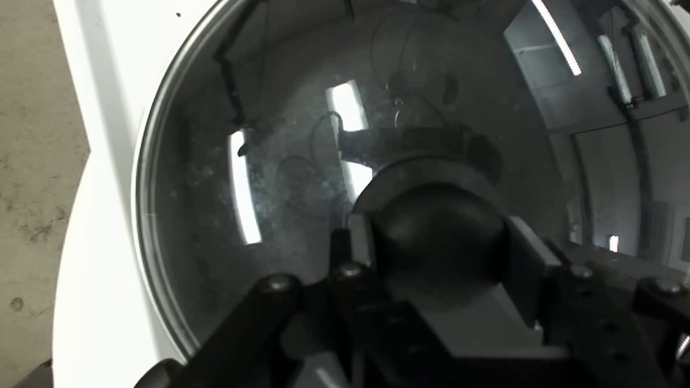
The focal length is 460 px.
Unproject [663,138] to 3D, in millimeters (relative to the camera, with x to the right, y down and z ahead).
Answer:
(135, -24, 196)

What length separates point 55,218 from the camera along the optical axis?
112.7cm

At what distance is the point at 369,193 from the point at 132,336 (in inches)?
10.71

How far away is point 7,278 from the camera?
1.162 metres

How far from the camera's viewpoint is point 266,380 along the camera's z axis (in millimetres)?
99

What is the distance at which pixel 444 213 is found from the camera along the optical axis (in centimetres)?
15.1

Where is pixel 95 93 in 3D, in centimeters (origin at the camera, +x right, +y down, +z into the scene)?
(-16.2, -6.6, 30.3)

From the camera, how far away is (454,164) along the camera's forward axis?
16.8 centimetres

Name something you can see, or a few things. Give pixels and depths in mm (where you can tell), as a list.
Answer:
- rounded black knob (441, 221): 150 mm
- dark-looking domed glass lid (284, 199)

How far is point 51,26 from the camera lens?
104.8 centimetres

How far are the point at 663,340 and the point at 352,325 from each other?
8.0cm

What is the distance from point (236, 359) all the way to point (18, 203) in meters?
1.292

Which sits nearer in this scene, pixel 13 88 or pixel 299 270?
pixel 299 270

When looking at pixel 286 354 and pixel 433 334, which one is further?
pixel 286 354

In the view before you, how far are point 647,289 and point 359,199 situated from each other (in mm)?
92

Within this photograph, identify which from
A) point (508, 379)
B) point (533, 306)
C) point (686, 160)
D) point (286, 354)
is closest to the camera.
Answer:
point (508, 379)

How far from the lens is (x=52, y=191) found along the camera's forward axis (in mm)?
1118

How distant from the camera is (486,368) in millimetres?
93
